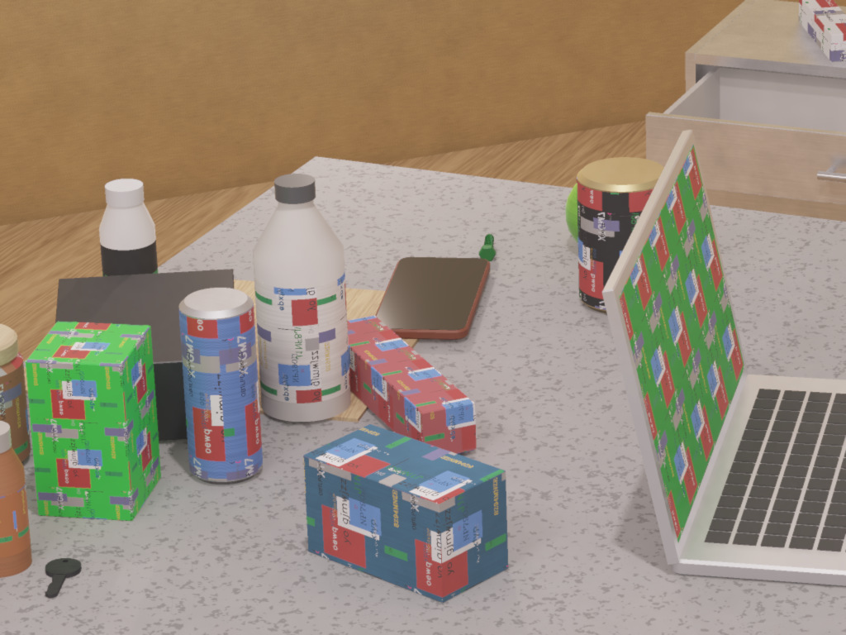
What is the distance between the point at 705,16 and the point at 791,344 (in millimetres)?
3414

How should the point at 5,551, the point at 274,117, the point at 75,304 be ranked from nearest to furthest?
the point at 5,551
the point at 75,304
the point at 274,117

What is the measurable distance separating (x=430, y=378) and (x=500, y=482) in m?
0.247

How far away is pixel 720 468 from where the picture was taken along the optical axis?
94.96 inches

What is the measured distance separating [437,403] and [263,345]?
5.93 inches

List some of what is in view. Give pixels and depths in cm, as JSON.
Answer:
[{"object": "can", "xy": [221, 385], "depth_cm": 241.1}]

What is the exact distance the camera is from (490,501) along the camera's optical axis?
227.0 cm

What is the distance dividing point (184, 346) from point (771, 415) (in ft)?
1.422

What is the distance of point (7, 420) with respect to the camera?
2458mm

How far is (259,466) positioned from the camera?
2.452 m

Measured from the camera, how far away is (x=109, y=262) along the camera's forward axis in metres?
2.700

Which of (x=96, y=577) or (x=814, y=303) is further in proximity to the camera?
(x=814, y=303)

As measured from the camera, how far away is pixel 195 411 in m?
2.426

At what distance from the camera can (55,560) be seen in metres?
2.330

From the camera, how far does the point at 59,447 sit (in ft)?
7.816

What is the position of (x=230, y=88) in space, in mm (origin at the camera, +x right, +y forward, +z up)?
(-322, 5723, 383)

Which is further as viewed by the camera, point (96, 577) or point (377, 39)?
point (377, 39)

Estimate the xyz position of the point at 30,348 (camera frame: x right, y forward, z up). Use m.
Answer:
(-0.594, 5.153, -0.047)
